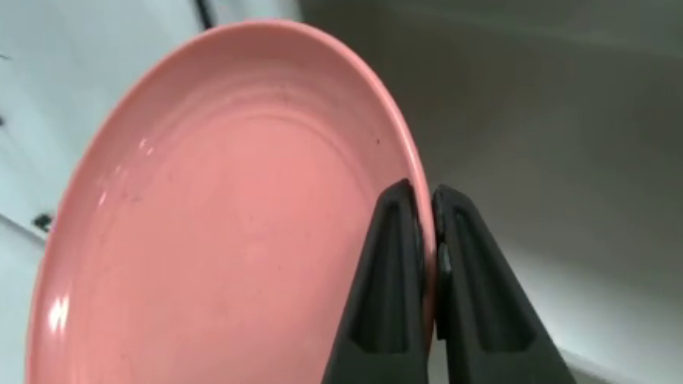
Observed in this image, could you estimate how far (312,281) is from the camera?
14.4cm

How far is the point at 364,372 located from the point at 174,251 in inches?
4.78

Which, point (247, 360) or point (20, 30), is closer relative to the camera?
point (247, 360)

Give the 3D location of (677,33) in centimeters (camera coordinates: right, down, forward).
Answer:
(39.9, -19.0, 57.0)

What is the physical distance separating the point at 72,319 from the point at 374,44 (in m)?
0.573

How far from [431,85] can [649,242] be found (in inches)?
11.93

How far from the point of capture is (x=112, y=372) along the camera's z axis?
18.3 cm

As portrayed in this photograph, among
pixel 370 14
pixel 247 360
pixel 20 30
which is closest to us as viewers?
pixel 247 360

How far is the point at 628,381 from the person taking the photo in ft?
1.045

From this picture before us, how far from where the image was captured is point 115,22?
38.4 cm

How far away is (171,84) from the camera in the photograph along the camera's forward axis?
180 mm

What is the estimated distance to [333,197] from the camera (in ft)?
0.474

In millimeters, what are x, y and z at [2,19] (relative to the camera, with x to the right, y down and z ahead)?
(-305, -156, 492)

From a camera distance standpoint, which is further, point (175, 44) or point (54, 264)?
point (175, 44)

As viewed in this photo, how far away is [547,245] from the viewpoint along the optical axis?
402 mm

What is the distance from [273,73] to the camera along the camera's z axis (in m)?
0.160

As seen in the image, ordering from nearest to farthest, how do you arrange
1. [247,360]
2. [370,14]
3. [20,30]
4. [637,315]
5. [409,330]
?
[409,330]
[247,360]
[637,315]
[20,30]
[370,14]

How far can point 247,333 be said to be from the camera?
15.5 centimetres

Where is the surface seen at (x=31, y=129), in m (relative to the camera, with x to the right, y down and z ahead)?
(-0.379, -0.076, 0.660)

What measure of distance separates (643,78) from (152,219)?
0.541 metres

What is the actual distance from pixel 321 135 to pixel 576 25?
0.594 metres

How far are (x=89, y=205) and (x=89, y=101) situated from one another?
1.145ft
